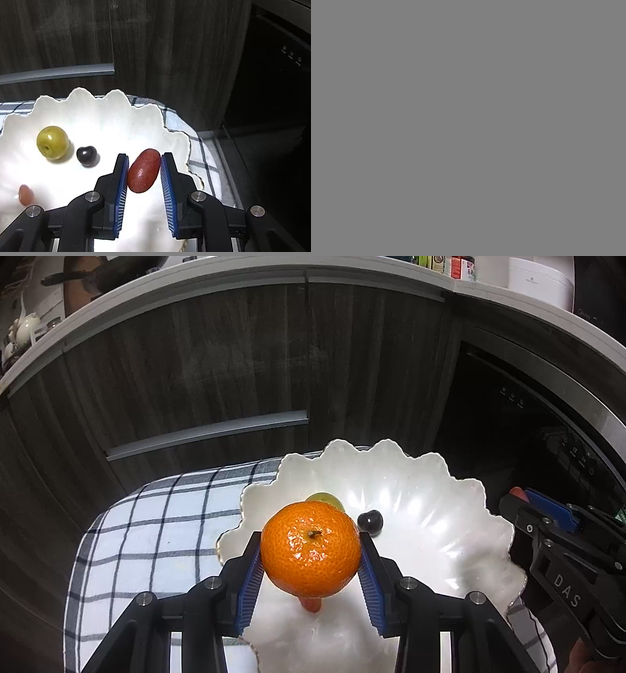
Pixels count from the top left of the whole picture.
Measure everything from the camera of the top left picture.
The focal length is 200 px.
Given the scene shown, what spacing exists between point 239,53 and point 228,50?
0.041 metres

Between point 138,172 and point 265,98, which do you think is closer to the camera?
point 138,172

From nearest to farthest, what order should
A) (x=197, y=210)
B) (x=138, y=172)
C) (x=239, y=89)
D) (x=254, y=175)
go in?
(x=197, y=210), (x=138, y=172), (x=254, y=175), (x=239, y=89)

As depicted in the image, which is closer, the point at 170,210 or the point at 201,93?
the point at 170,210

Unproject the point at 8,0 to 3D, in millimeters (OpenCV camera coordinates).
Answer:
(-419, -348, 362)

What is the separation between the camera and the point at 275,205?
444 mm

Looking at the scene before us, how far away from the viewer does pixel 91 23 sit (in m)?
0.474

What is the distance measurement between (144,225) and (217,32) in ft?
1.810

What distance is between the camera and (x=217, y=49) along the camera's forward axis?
57.6 centimetres

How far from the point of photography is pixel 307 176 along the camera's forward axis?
0.331 m

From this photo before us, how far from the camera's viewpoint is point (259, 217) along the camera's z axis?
0.062 meters

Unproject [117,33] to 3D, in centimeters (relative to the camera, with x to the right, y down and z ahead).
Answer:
(-10.6, -25.8, 50.7)

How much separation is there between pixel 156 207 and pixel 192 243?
0.197ft

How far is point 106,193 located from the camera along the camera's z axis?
81mm

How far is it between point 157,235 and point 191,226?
0.461ft

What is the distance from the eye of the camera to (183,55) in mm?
583

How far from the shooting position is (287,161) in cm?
40.6

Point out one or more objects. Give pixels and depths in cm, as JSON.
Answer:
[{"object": "reddish oval fruit", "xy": [144, 175], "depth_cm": 10.7}, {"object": "small red fruit", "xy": [26, 194], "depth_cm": 20.6}, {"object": "green fruit", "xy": [52, 142], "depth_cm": 24.1}]
